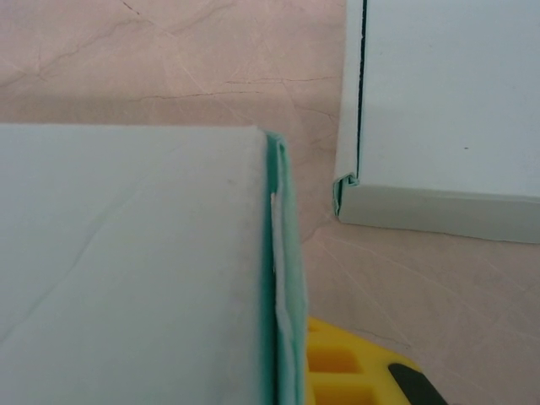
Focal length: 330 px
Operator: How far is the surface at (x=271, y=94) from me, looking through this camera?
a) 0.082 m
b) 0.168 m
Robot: b) 0.168 m
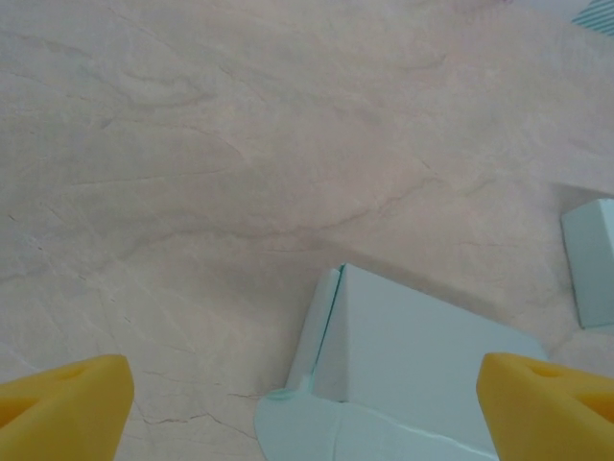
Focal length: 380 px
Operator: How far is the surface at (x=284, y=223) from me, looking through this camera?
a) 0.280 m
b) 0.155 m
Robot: a) 0.280 m
